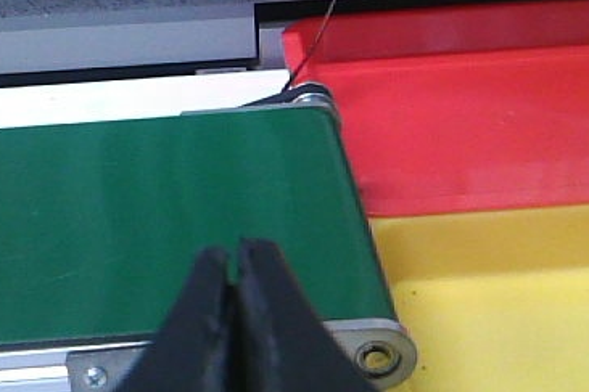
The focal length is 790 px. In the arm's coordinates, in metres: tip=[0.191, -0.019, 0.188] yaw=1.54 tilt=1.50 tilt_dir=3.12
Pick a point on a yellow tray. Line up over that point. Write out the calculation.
Yellow tray: at (578, 330)
Where the gripper would land: below the image
Gap right in the image ≈ 0.136 m
Gap up in the image ≈ 0.177 m
Image right, in the arm's axes = (cos(yaw), sin(yaw)) = (cos(1.54), sin(1.54)) = (0.031, 1.000)
Image up, in the arm's axes = (-sin(yaw), cos(yaw)) = (-1.000, 0.031)
Move = gap right × image right + gap up × image up = 0.136 × (0.031, 1.000) + 0.177 × (-1.000, 0.031) = (-0.173, 0.141) m
Goal = tip + move = (0.191, -0.019) + (-0.173, 0.141) = (0.018, 0.122) m
Length of the move = √((-0.173)² + 0.141²) = 0.223 m
Already lined up (within 0.02 m)? 0.223 ≥ 0.02, so no
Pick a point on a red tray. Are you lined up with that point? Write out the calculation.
Red tray: at (478, 108)
Where the gripper would land: below the image
Gap right in the image ≈ 0.149 m
Gap up in the image ≈ 0.380 m
Image right, in the arm's axes = (cos(yaw), sin(yaw)) = (cos(1.54), sin(1.54)) = (0.031, 1.000)
Image up, in the arm's axes = (-sin(yaw), cos(yaw)) = (-1.000, 0.031)
Move = gap right × image right + gap up × image up = 0.149 × (0.031, 1.000) + 0.380 × (-1.000, 0.031) = (-0.375, 0.161) m
Goal = tip + move = (0.191, -0.019) + (-0.375, 0.161) = (-0.184, 0.142) m
Length of the move = √((-0.375)² + 0.161²) = 0.408 m
Lined up (within 0.02 m)? 0.408 ≥ 0.02, so no
